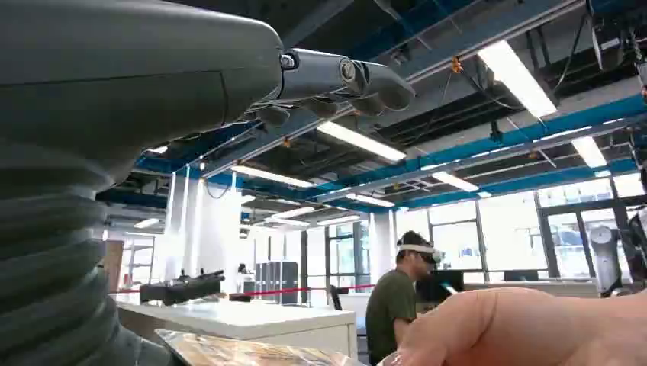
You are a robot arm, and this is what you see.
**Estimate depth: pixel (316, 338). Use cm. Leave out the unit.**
48.0

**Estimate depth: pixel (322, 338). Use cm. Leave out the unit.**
48.7

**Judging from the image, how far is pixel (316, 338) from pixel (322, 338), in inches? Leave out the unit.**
0.5

